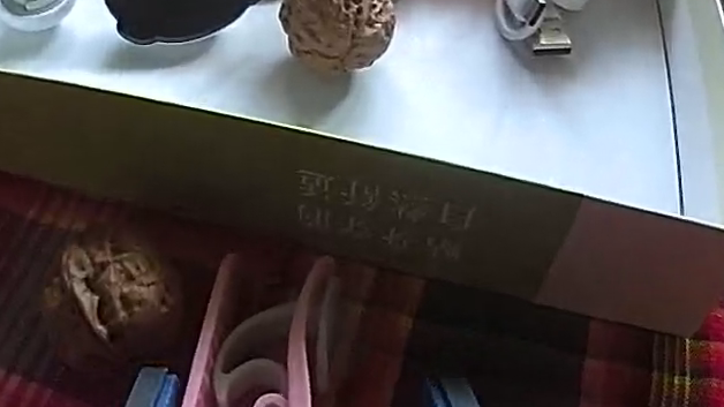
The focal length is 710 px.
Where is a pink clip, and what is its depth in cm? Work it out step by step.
Pixel: (239, 364)
Endpoints: (193, 363), (320, 397)
Span in pixels = √((320 − 193)² + (397 − 363)²) = 131 px
Physical span ≈ 2.4 cm
Distance from the camera = focal length × physical span ÷ span in pixels = 710 × 2.4 ÷ 131 = 13.0 cm
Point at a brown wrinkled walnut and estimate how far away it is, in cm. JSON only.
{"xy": [111, 298], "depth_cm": 12.0}
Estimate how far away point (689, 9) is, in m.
0.17
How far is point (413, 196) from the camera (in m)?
0.12
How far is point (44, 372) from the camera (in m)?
0.14
